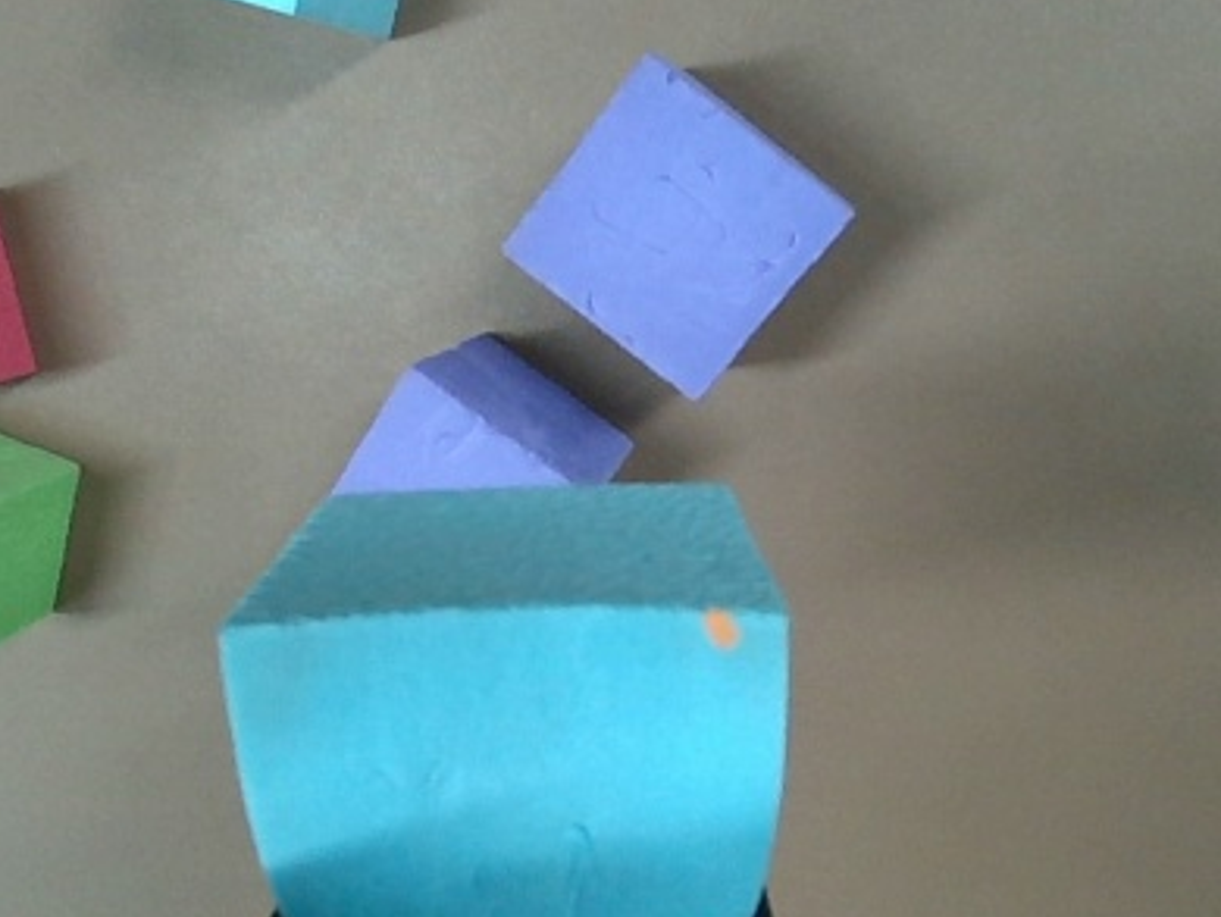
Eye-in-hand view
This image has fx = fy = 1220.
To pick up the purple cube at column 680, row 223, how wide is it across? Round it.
6 cm
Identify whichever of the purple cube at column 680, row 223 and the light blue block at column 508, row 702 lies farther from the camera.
the purple cube
